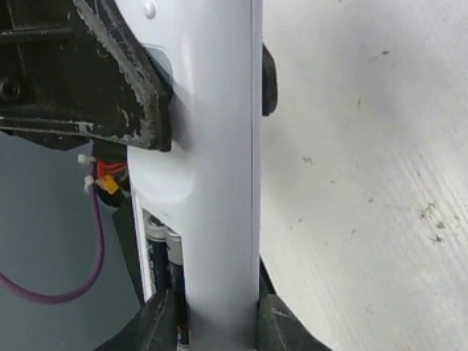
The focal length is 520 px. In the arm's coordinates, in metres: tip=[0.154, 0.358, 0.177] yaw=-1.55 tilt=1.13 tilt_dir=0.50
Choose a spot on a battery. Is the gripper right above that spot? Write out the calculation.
Battery: at (155, 231)
Where the gripper would land: (447, 291)
Offset right in the picture: about -0.006 m
Offset up in the picture: about 0.020 m
Picture right, in the arm's axes = (cos(yaw), sin(yaw)) = (cos(-1.55), sin(-1.55)) = (0.021, -1.000)
Picture up, in the arm's axes = (-sin(yaw), cos(yaw)) = (1.000, 0.021)
Move = offset right * picture right + offset up * picture up = -0.006 * (0.021, -1.000) + 0.020 * (1.000, 0.021) = (0.020, 0.006) m
New position = tip + move = (0.154, 0.358) + (0.020, 0.006) = (0.174, 0.364) m
Distance to move = sqrt(0.020^2 + 0.006^2) = 0.021 m
Lined up (within 0.02 m)? 0.021 >= 0.02, so no
